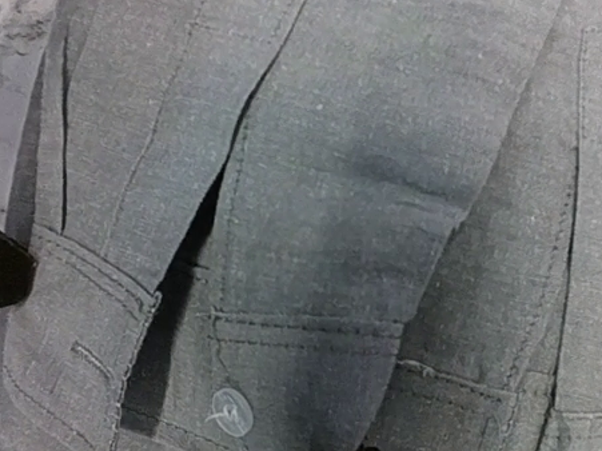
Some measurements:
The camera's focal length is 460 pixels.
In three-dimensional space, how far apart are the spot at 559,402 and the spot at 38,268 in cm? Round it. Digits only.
14
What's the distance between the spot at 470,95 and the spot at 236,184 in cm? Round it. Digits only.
6
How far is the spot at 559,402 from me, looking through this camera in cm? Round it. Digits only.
10
